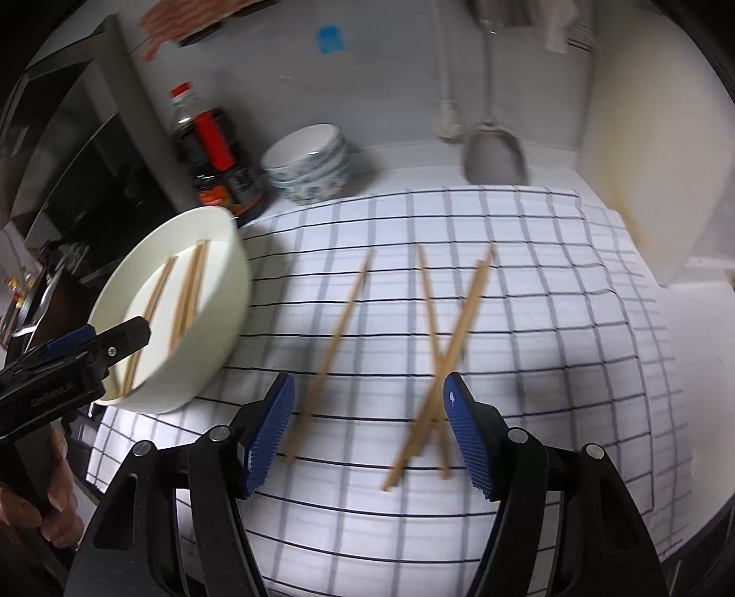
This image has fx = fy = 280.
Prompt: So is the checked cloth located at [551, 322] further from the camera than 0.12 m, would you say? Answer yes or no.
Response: Yes.

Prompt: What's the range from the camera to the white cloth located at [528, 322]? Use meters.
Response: 0.236 m.

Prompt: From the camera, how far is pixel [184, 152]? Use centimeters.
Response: 29.4 cm.

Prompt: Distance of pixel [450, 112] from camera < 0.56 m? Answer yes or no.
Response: Yes.

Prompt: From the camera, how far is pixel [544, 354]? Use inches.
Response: 8.5 in.

